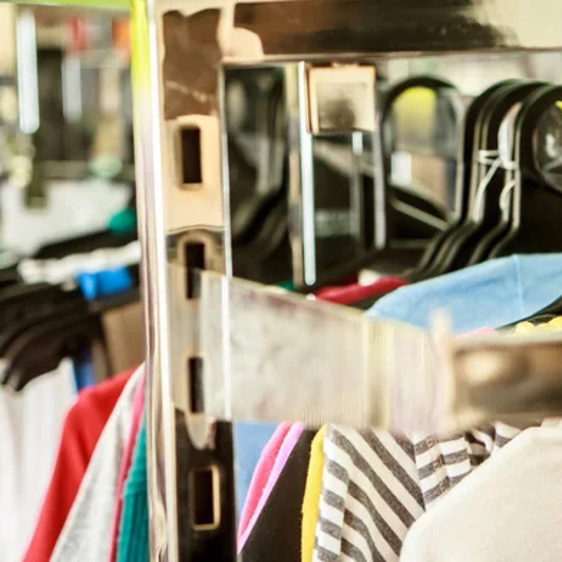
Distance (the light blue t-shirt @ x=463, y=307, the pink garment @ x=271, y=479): 0.28 m
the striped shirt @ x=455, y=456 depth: 1.48 m
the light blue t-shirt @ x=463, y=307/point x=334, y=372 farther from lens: The light blue t-shirt @ x=463, y=307
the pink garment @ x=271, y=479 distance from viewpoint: 1.49 m
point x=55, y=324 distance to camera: 2.16 m
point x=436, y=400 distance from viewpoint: 1.03 m
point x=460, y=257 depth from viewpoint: 1.88 m
